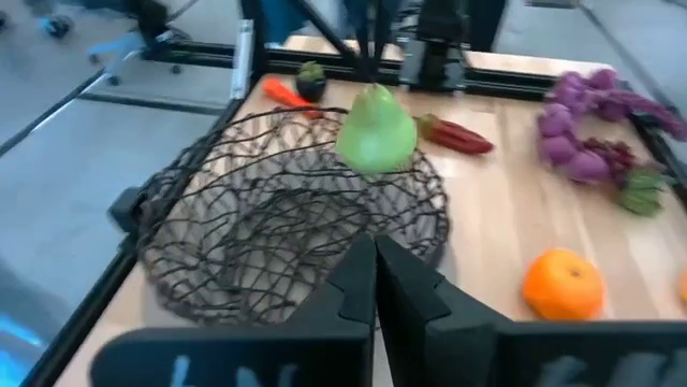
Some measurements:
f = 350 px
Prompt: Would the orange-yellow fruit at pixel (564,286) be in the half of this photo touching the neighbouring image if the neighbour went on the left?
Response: no

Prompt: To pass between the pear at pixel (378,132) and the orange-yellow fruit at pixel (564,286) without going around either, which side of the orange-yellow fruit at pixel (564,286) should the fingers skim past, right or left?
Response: left

